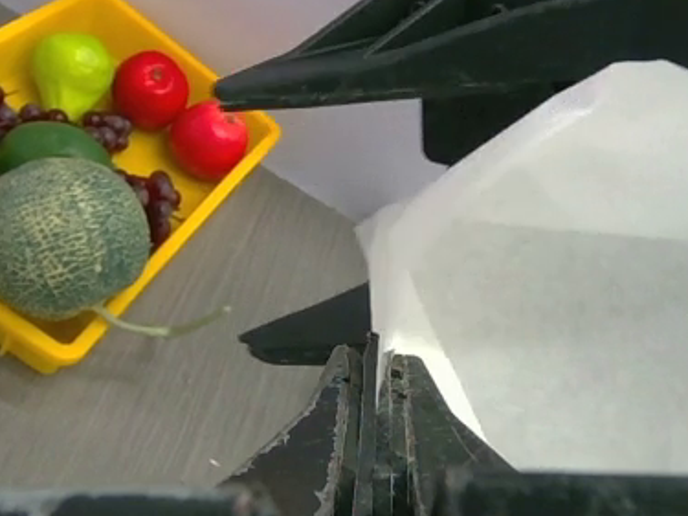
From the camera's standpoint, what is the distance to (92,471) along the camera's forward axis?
552 mm

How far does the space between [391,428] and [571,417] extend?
0.089 meters

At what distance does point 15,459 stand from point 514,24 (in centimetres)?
49.5

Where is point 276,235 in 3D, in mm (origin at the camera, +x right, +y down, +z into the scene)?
(-72, -23, 787)

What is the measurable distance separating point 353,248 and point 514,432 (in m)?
0.674

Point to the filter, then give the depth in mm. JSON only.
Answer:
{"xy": [595, 289], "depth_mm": 171}

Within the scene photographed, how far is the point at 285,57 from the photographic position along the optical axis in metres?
0.198

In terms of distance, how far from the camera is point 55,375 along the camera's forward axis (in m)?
0.578

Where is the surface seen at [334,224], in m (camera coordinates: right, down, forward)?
(-0.010, -0.038, 0.846)

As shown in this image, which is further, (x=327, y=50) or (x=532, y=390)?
(x=327, y=50)

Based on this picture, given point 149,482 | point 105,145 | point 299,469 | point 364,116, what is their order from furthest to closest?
point 364,116 → point 105,145 → point 149,482 → point 299,469

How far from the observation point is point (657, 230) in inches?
6.72

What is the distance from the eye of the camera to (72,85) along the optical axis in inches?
27.19

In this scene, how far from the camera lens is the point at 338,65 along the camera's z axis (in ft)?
0.595

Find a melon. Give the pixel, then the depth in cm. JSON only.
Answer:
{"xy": [54, 234], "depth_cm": 48.5}

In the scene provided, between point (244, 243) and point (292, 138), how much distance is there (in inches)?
5.93

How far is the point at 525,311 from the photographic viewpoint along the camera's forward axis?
0.169 metres

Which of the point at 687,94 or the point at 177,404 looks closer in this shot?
the point at 687,94

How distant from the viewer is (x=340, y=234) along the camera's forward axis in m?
0.842
